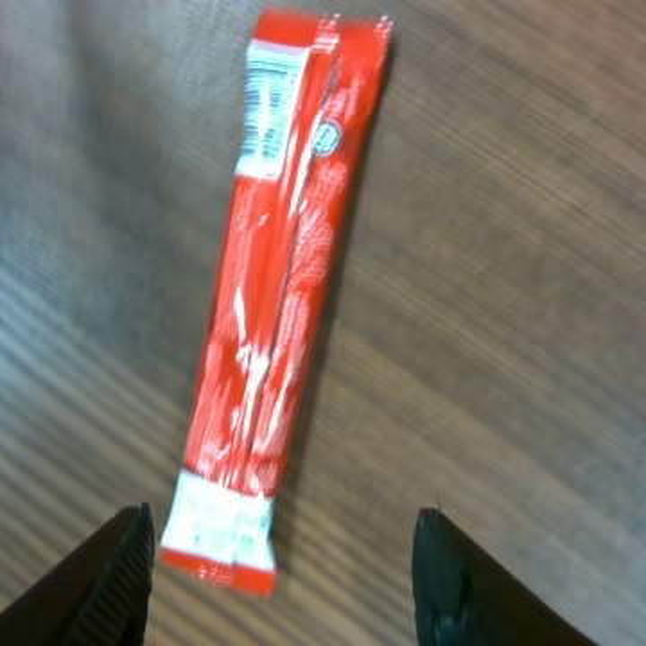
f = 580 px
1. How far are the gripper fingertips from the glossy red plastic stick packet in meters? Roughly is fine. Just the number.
0.11
